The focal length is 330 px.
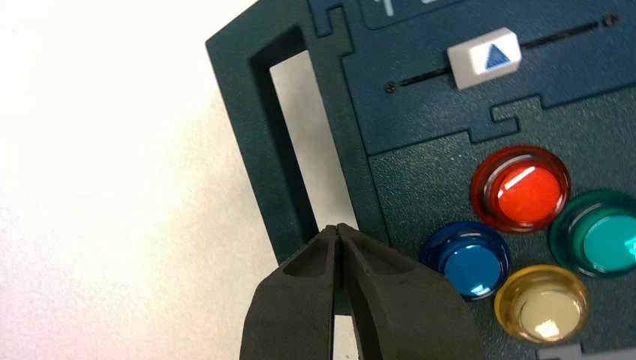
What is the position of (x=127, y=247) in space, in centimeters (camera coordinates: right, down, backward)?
(-13.7, 4.8, -23.4)

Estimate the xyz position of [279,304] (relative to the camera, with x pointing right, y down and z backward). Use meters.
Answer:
(-0.009, 0.028, -0.075)

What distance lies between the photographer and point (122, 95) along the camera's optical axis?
205mm

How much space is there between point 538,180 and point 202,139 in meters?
0.179

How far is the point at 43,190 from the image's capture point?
0.758 feet

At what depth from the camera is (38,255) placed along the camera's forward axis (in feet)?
0.809

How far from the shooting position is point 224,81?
12.4 centimetres

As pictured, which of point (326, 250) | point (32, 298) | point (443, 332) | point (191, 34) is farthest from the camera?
point (32, 298)

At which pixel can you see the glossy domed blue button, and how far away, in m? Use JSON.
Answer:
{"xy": [466, 259], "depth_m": 0.112}

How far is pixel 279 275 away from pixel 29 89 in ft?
0.769

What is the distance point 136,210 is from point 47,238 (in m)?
0.081

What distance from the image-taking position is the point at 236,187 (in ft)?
0.698

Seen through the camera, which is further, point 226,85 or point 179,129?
point 179,129

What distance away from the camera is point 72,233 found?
0.237m

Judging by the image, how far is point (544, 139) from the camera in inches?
4.25

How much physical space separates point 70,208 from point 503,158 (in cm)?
27.1

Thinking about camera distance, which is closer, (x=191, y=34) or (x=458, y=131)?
(x=458, y=131)

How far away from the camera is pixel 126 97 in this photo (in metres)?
0.205

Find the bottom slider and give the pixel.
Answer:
[484, 58]
